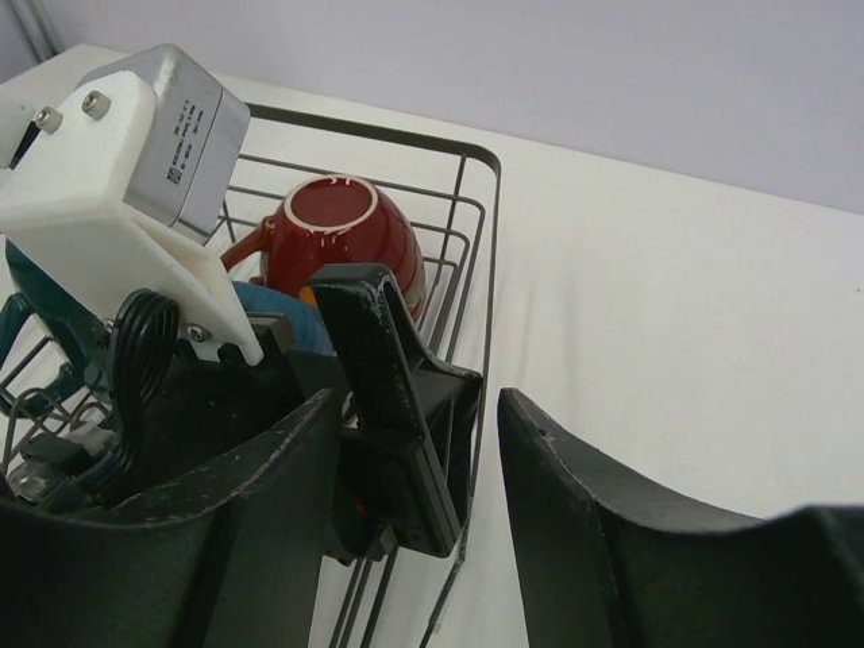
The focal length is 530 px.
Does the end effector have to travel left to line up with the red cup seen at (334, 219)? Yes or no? yes
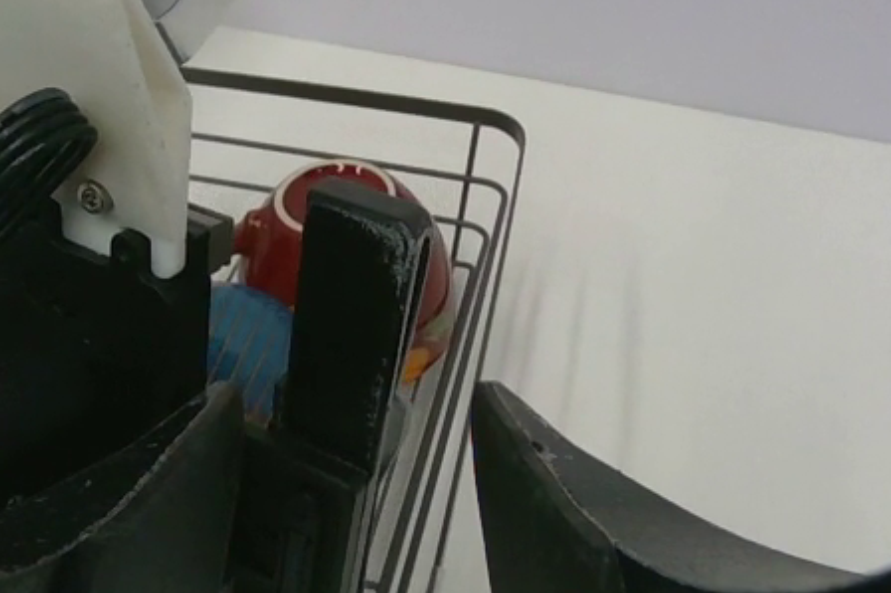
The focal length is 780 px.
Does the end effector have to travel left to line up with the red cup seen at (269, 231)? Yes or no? yes
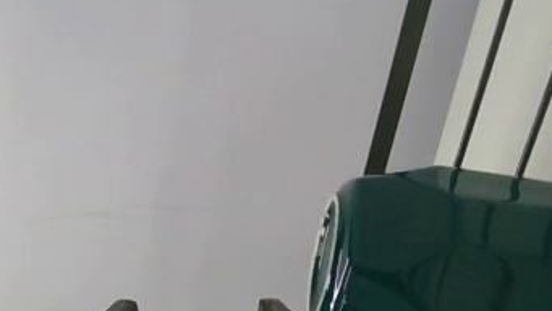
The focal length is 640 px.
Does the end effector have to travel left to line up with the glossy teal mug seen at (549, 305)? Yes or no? no
